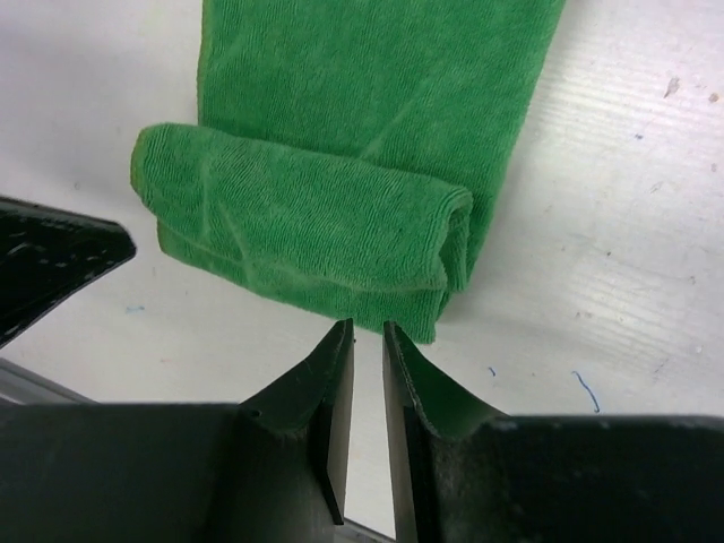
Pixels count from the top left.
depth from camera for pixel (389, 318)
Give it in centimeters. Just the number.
20.2
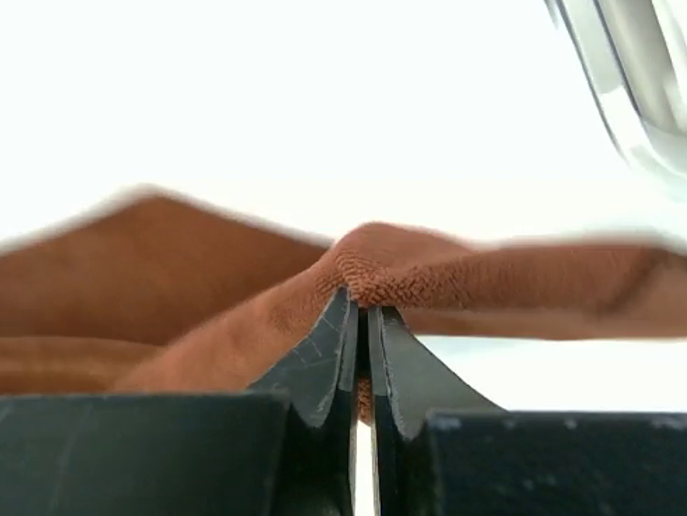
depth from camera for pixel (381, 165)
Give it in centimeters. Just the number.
39.4
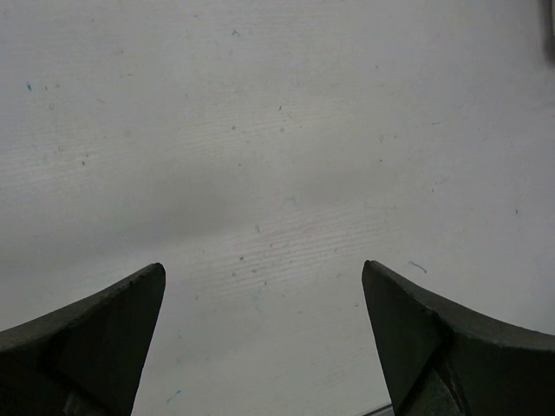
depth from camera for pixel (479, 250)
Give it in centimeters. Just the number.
35.8
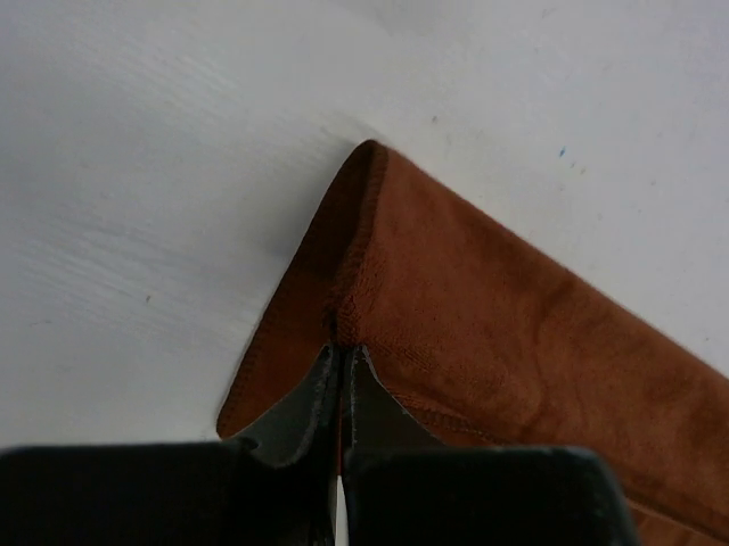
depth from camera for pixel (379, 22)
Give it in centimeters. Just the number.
20.2
